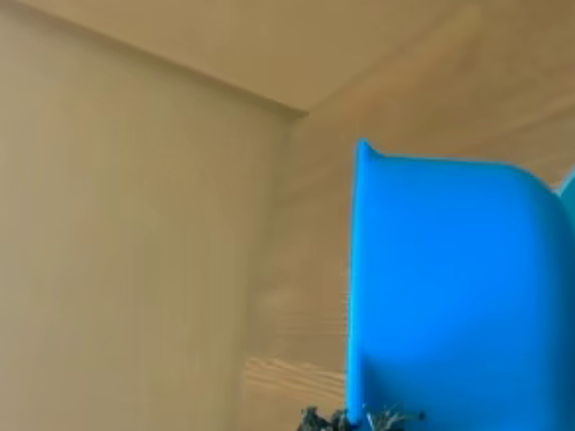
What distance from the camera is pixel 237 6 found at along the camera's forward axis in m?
0.718

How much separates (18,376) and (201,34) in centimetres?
46.2

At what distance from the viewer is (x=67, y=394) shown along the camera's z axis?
813mm

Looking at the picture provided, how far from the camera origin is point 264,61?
82.2 cm

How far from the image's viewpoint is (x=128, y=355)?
0.848 metres

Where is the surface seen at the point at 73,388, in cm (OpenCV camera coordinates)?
(-25.8, 21.2, 81.7)

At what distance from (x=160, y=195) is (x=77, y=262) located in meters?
0.135

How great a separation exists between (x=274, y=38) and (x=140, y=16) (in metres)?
0.168

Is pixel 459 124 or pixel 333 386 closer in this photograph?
pixel 459 124

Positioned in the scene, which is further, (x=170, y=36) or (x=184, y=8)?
(x=170, y=36)

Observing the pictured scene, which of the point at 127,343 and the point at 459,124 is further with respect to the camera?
the point at 127,343

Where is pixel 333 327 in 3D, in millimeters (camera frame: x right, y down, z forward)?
(52, 122, 691)

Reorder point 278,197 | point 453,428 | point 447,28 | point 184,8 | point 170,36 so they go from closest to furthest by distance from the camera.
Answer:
point 453,428, point 447,28, point 184,8, point 170,36, point 278,197

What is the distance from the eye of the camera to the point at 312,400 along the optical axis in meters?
0.692

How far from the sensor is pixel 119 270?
0.853m

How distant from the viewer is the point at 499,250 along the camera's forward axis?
105mm

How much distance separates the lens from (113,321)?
0.844 m

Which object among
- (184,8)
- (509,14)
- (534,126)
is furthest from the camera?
(184,8)

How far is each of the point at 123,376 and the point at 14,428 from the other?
0.130 meters

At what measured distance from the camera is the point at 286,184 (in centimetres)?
96.8

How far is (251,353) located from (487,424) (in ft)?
2.731

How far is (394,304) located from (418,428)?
0.063 feet

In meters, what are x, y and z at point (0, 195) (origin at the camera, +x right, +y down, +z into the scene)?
(-0.336, -0.023, 0.804)
